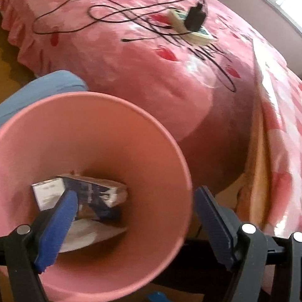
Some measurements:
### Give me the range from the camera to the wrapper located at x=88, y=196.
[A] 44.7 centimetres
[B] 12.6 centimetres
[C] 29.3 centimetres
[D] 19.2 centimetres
[C] 29.3 centimetres

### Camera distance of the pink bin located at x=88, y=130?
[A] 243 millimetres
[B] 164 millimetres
[A] 243 millimetres

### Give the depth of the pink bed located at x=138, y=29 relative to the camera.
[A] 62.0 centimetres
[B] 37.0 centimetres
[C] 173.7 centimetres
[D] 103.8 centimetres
[B] 37.0 centimetres

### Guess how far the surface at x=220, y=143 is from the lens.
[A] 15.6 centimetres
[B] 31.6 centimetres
[B] 31.6 centimetres

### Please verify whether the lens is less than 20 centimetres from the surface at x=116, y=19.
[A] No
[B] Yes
[A] No

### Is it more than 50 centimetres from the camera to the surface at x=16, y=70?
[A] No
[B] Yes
[B] Yes

